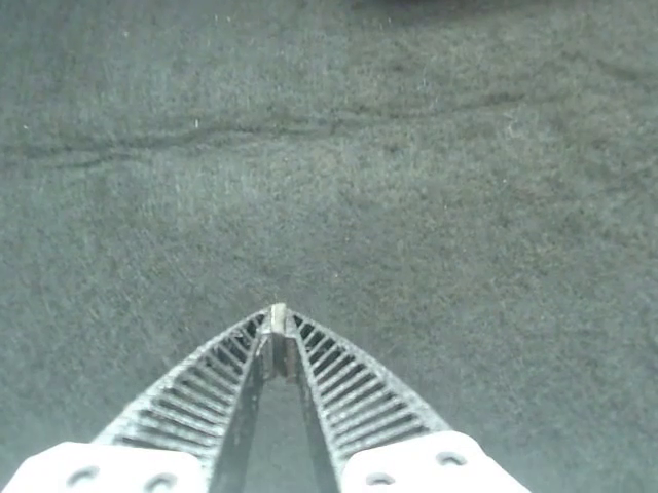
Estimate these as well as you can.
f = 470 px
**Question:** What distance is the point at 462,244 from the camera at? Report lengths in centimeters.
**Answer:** 17.8 centimeters

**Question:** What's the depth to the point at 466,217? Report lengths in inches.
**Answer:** 7.1 inches

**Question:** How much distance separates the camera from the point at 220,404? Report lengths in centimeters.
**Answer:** 9.2 centimeters

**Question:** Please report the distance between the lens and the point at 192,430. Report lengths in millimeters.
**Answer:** 84 millimeters

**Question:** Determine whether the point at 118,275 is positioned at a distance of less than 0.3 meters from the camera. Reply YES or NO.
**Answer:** YES

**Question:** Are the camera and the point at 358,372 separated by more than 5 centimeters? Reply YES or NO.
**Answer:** YES

